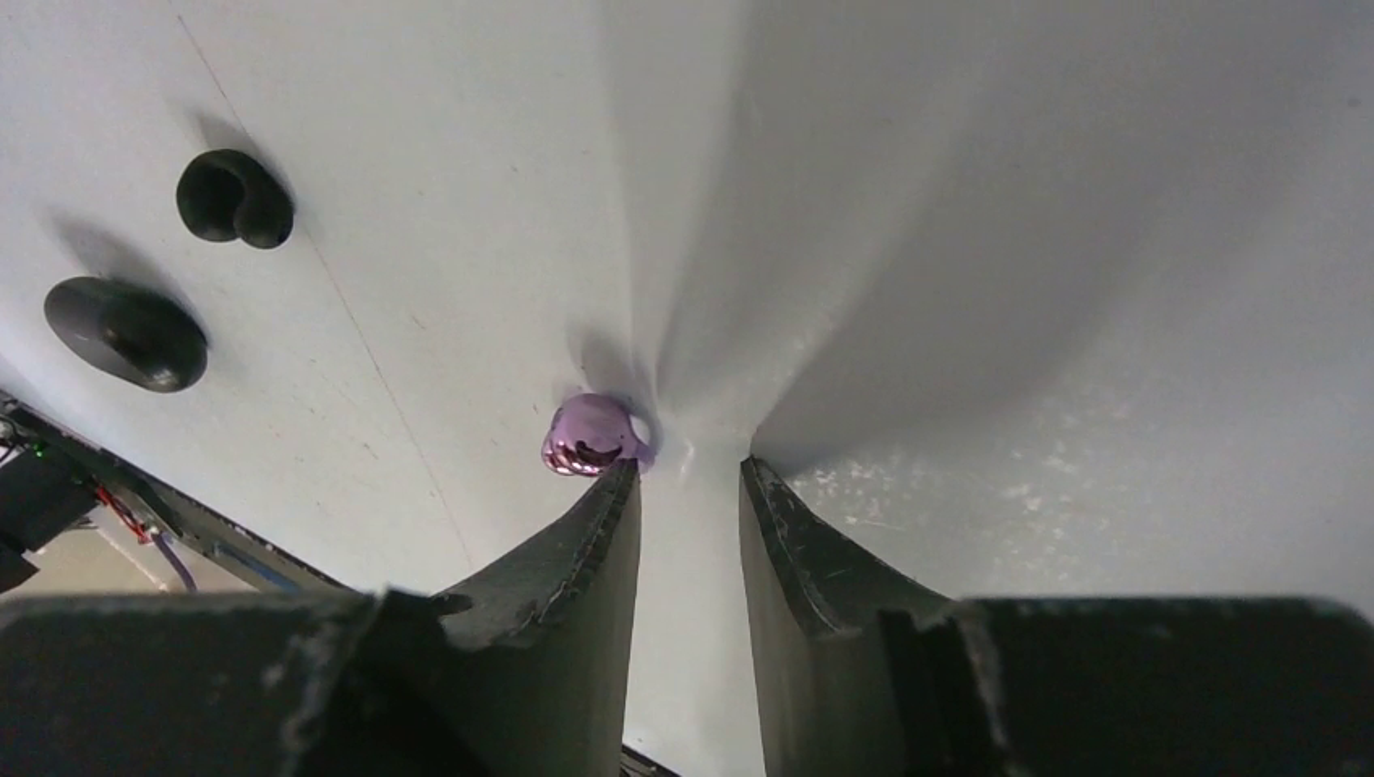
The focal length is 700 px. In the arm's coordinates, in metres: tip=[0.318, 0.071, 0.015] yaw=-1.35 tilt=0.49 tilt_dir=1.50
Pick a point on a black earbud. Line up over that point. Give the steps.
Black earbud: at (230, 195)
Going straight down, the gripper lands at: (703, 451)
Error right in the picture ≈ -0.120 m
Error up in the picture ≈ 0.037 m
Picture right, in the arm's axes = (cos(yaw), sin(yaw)) = (cos(-1.35), sin(-1.35)) = (0.219, -0.976)
Picture up, in the arm's axes = (-sin(yaw), cos(yaw)) = (0.976, 0.219)
Move = error right × picture right + error up × picture up = -0.120 × (0.219, -0.976) + 0.037 × (0.976, 0.219) = (0.010, 0.125) m
Goal = tip + move = (0.318, 0.071) + (0.010, 0.125) = (0.328, 0.196) m
Length of the move = √(0.010² + 0.125²) = 0.125 m
Lined up before the move (within 0.02 m)? 0.125 ≥ 0.02, so no
